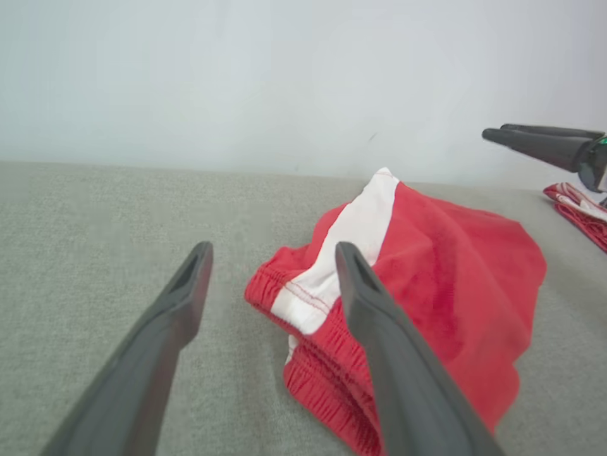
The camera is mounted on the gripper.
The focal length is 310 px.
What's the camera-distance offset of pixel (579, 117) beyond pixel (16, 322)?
528mm

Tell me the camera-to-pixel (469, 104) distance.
552mm

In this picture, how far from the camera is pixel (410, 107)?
516mm

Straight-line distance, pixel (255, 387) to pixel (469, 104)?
584mm

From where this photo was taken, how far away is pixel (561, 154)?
252mm

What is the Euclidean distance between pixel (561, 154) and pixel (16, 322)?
380mm

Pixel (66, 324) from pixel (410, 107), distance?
533mm

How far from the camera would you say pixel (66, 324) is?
148mm

